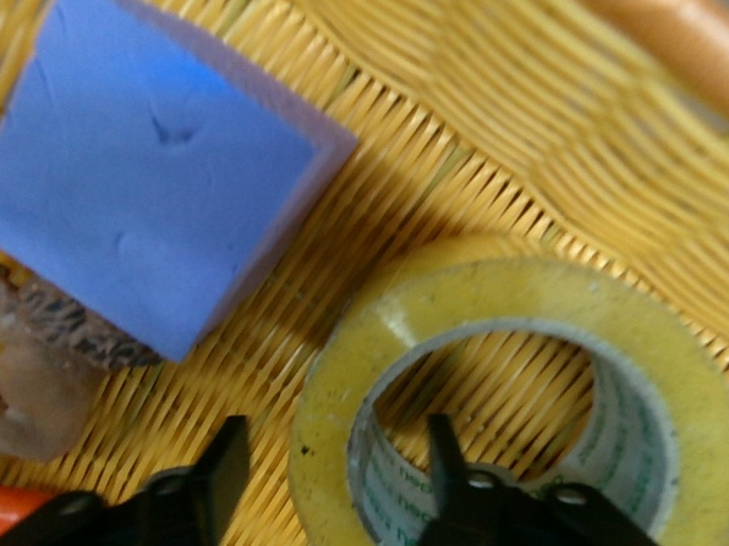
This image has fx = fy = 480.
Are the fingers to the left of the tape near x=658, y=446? Yes.
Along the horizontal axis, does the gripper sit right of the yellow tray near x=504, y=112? No.
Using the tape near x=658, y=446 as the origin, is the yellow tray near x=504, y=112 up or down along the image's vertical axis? up
